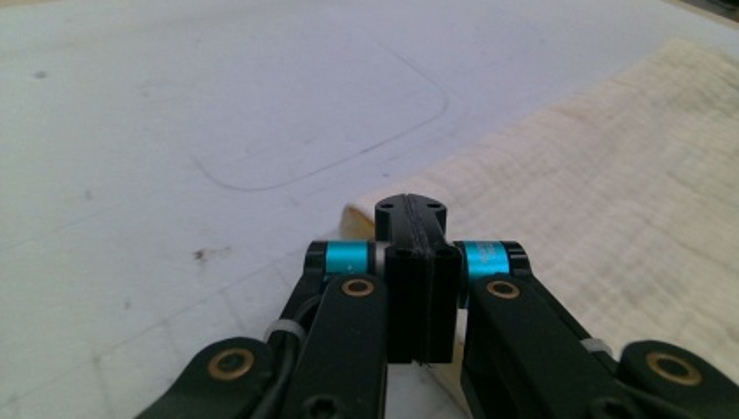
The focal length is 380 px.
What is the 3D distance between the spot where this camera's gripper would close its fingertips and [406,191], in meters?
0.060

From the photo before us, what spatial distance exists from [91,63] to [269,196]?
5.75 inches

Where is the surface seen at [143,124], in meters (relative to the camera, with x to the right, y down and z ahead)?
(-0.111, -0.041, 0.184)

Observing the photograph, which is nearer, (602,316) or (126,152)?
(602,316)

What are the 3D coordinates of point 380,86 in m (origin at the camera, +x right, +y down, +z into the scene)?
(0.007, -0.074, 0.227)

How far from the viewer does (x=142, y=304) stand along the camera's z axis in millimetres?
126

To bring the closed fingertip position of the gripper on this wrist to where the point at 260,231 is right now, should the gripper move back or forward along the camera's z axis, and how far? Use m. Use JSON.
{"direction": "forward", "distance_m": 0.037}

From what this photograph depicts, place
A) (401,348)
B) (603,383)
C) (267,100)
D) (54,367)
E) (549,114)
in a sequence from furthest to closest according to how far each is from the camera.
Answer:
1. (549,114)
2. (267,100)
3. (54,367)
4. (401,348)
5. (603,383)

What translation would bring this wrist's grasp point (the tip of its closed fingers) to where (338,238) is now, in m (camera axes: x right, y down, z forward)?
(-0.022, 0.004, 0.035)

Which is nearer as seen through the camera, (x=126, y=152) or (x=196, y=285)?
(x=196, y=285)

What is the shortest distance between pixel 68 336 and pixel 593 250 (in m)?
0.197

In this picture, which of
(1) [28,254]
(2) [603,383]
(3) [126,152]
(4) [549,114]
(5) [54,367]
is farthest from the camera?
(4) [549,114]

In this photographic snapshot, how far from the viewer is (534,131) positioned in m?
0.213

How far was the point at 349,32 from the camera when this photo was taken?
0.268 metres

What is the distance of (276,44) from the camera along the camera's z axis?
247 mm

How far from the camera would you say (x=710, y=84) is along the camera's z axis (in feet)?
0.904

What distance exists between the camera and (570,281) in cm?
15.0

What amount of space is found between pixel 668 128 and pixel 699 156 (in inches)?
1.01

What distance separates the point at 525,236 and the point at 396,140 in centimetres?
7.8

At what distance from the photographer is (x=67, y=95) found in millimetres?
192

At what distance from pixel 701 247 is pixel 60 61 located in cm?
34.1

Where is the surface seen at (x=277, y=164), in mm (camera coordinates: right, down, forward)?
(-43, -21, 175)

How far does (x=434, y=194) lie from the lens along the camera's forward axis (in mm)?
172

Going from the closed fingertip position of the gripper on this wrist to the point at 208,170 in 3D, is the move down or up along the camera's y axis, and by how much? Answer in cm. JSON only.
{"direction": "up", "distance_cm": 2.5}

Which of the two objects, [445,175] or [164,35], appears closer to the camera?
[445,175]

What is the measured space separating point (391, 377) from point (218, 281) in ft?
0.224

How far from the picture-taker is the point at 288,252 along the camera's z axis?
0.145 meters
